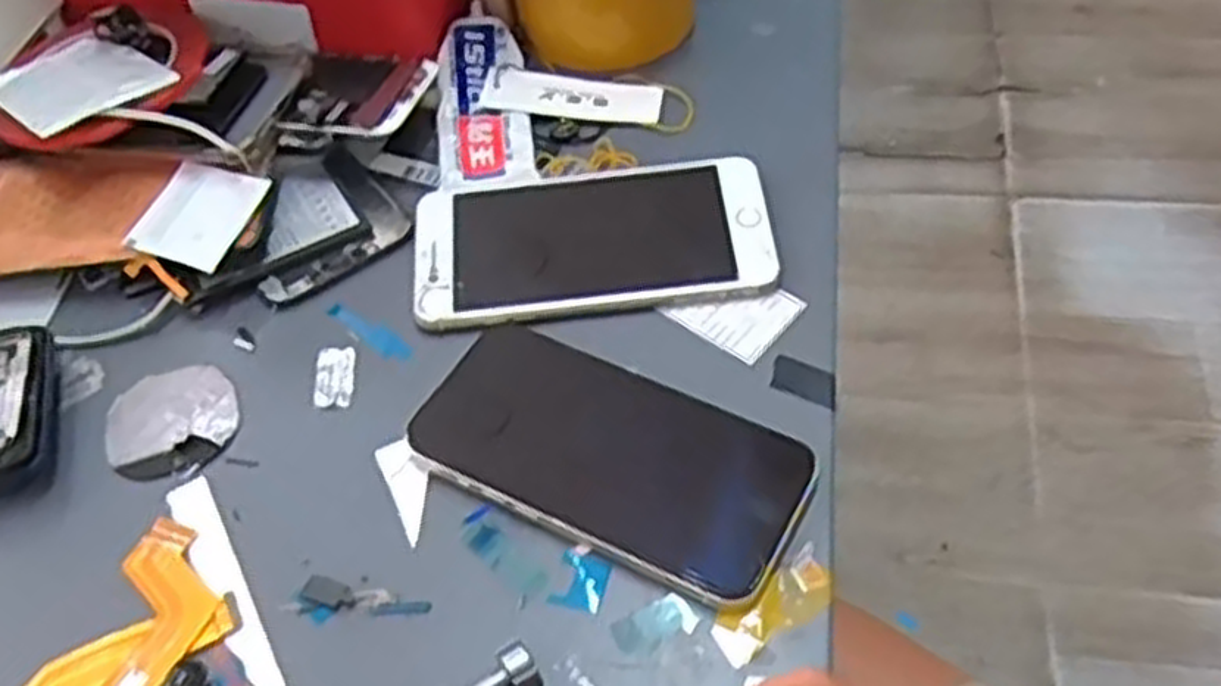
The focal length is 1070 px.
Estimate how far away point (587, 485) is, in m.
0.393
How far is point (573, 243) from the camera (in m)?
0.461
